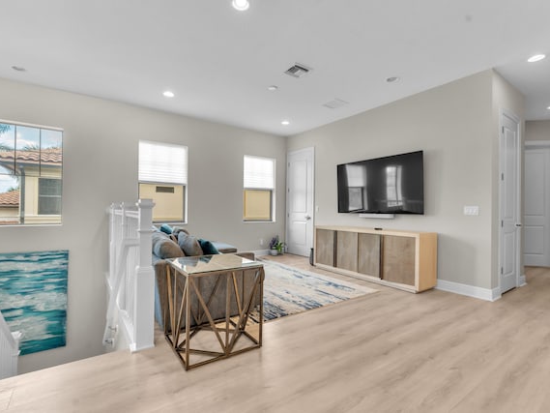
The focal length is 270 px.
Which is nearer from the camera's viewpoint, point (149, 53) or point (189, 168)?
point (149, 53)

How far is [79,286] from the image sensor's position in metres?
4.21

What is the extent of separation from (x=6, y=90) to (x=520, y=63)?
6.59m

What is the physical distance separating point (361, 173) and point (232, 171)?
263 cm

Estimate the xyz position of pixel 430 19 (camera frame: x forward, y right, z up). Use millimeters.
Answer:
(2473, 1400, 1678)

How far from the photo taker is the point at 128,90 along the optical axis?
13.4 ft

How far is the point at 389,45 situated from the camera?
2881 millimetres

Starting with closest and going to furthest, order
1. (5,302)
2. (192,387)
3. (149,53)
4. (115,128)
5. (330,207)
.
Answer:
(192,387) < (149,53) < (5,302) < (115,128) < (330,207)

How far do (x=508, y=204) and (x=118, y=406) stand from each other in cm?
467

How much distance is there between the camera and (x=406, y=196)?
4077 mm

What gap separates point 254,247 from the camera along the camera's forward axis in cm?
612

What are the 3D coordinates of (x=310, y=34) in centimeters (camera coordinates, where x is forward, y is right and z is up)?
(271, 35, 170)

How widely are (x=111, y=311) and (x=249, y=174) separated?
3782 millimetres

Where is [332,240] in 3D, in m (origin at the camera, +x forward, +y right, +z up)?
(4.70, 1.00, -0.58)

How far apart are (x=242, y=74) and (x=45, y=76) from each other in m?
2.67

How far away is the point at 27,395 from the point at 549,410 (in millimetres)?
2878

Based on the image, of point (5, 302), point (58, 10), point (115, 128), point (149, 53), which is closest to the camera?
point (58, 10)

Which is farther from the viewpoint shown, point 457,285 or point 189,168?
point 189,168

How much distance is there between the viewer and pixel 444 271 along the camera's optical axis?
3688mm

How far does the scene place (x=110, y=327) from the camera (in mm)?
3381

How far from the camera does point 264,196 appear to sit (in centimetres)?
643

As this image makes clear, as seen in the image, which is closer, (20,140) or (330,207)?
(20,140)

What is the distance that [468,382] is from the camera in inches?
67.5
